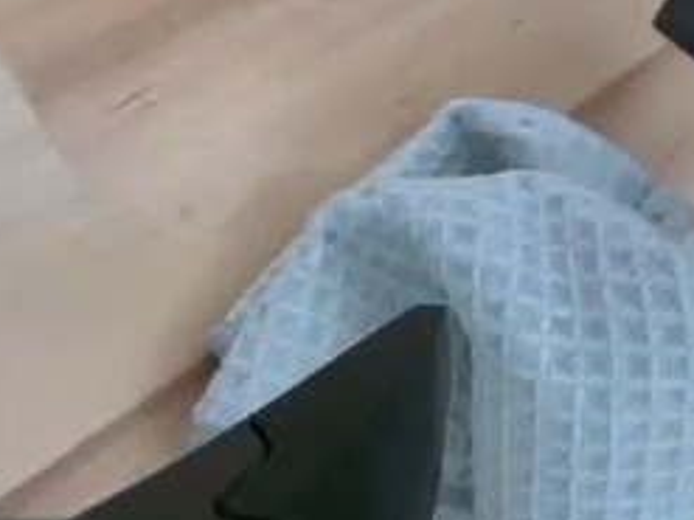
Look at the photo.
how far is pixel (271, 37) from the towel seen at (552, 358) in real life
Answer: approx. 10.2 cm
